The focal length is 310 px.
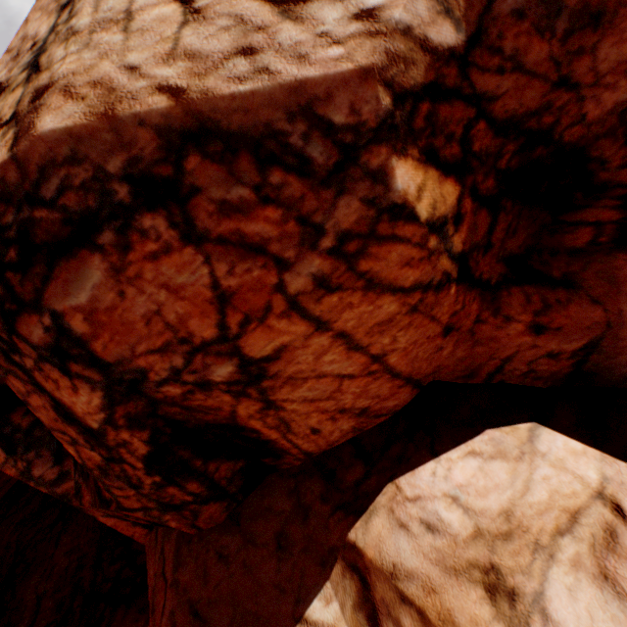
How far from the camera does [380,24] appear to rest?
2805mm

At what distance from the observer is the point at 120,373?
358 cm

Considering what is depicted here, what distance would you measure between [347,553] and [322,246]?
3652mm

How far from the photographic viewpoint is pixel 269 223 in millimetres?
3086

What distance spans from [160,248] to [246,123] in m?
1.45

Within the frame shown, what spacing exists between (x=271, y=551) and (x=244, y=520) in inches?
26.0

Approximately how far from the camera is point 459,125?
325cm

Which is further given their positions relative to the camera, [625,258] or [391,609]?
[625,258]

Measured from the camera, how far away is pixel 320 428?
4406 mm

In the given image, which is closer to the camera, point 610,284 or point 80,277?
point 80,277

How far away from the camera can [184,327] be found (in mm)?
3383

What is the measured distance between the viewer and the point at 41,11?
3961mm

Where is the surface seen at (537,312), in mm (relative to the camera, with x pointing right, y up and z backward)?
(2813, 18, -3939)

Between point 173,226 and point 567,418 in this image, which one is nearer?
point 173,226

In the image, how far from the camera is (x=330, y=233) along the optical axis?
307 centimetres

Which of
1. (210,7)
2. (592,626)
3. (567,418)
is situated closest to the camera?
(592,626)

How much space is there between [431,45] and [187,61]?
2.32 metres

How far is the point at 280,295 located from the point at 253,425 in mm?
2002

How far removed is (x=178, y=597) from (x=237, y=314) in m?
4.65

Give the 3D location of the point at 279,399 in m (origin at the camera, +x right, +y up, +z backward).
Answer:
(-0.42, -1.07, -3.92)

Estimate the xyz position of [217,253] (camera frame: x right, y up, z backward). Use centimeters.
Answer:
(-97, 61, -316)

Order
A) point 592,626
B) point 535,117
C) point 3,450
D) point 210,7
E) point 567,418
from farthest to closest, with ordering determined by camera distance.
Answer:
point 3,450
point 567,418
point 535,117
point 210,7
point 592,626

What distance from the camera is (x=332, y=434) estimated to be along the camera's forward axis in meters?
4.53
